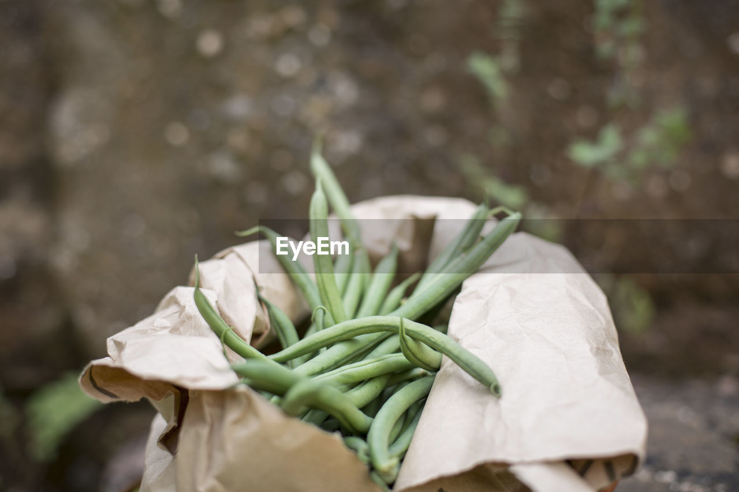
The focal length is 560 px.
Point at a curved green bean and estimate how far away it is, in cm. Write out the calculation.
Location: (393, 327)
Edges: (269, 356), (491, 370)
Span in pixels = √((491 - 269)² + (370 - 356)²) = 222 px
Physical span ≈ 10.5 cm
Depth = focal length · physical span / span in pixels = 560 · 10.5 / 222 = 26.5 cm
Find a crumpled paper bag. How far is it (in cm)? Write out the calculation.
Location: (457, 421)
Edges: (81, 382), (626, 373)
Span in pixels = √((626 - 81)² + (382 - 373)²) = 545 px
Physical span ≈ 23.6 cm
Depth = focal length · physical span / span in pixels = 560 · 23.6 / 545 = 24.2 cm
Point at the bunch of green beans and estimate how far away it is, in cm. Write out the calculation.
Location: (363, 334)
Edges: (306, 423), (478, 207)
Span in pixels = √((478 - 306)² + (423 - 207)²) = 276 px
Physical span ≈ 13.7 cm
Depth = focal length · physical span / span in pixels = 560 · 13.7 / 276 = 27.8 cm
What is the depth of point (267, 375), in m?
0.226
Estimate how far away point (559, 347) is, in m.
0.255
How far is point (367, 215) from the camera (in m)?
0.386
